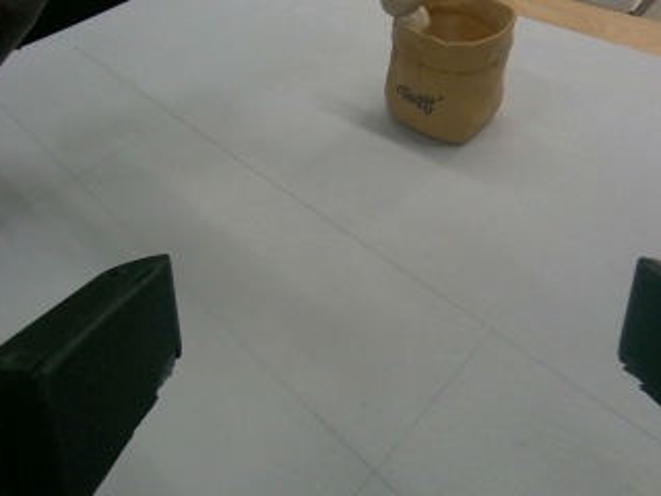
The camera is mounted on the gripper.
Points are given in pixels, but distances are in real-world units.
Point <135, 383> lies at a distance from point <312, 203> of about 23.4 cm.
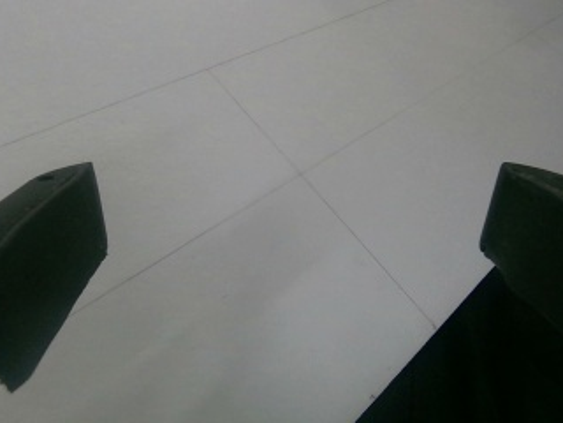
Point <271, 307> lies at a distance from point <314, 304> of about 2.1 cm.
